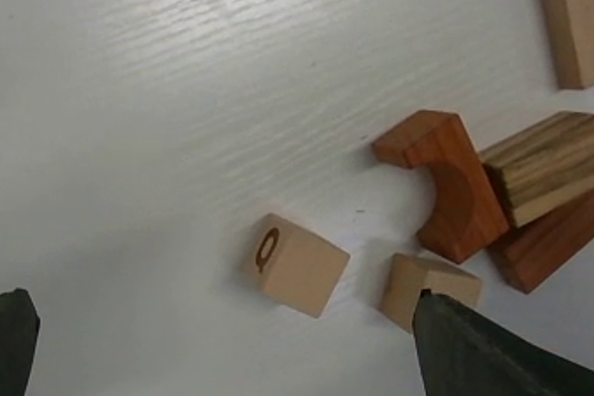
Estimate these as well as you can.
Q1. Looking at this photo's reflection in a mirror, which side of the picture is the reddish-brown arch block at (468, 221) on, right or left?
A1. left

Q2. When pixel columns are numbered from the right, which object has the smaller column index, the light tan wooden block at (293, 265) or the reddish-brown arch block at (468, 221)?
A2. the reddish-brown arch block

